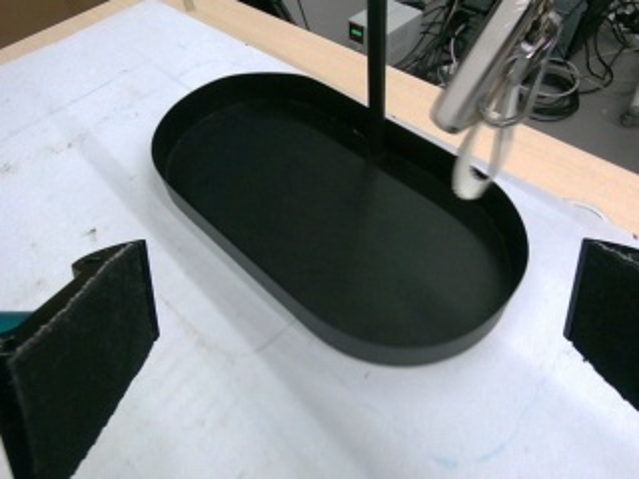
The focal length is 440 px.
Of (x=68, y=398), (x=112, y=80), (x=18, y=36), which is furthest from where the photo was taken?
(x=18, y=36)

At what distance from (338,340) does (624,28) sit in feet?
5.999

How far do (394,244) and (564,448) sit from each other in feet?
0.481

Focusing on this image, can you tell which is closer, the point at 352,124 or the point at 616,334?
the point at 616,334

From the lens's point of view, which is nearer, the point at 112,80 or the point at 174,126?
the point at 174,126

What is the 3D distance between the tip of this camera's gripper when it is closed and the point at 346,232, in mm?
193

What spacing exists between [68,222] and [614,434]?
0.375m

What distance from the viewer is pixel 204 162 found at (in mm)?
357

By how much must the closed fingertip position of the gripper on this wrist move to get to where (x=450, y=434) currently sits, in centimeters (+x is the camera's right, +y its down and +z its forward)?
(6.0, 9.4, 11.2)

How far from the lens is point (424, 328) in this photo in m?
0.258

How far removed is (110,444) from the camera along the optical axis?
23.1cm

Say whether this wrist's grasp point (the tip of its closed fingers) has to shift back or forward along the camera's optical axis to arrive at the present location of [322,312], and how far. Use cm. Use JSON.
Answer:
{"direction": "forward", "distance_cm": 15.7}

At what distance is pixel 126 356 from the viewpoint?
0.081 metres

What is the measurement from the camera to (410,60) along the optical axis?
1.526 m

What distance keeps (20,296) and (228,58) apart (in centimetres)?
29.9

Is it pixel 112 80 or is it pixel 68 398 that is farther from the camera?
pixel 112 80

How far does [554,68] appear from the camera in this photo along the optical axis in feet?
4.655

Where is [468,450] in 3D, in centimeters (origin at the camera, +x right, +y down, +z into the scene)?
(7.5, 10.6, 21.9)

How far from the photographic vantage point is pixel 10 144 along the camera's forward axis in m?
0.392

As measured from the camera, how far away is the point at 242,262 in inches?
11.09

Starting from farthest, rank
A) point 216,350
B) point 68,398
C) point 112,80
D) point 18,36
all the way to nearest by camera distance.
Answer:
point 18,36 → point 112,80 → point 216,350 → point 68,398

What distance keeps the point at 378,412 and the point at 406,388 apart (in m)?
0.021

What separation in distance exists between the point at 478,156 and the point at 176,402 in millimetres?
295

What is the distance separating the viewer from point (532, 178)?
0.350 metres

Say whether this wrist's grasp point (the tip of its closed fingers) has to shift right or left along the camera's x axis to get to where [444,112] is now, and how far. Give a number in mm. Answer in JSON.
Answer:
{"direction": "right", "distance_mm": 50}

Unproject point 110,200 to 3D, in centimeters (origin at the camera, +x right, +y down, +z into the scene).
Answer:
(-16.5, -3.1, 34.0)

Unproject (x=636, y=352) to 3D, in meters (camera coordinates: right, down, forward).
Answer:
(0.057, 0.020, 0.078)
